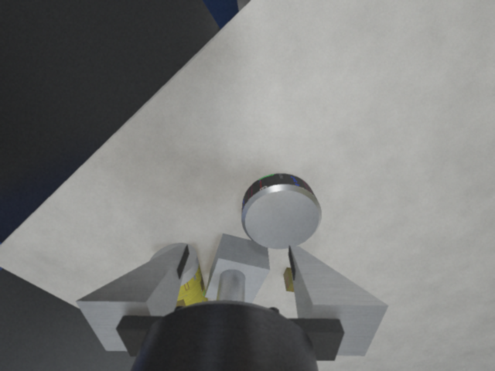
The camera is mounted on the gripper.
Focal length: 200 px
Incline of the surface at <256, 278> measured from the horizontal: 0 degrees
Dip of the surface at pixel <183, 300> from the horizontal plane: 26 degrees
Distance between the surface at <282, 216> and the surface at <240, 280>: 0.089 m
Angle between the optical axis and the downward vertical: 28 degrees
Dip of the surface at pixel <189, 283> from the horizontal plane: 51 degrees
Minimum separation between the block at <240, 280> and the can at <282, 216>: 0.022 m
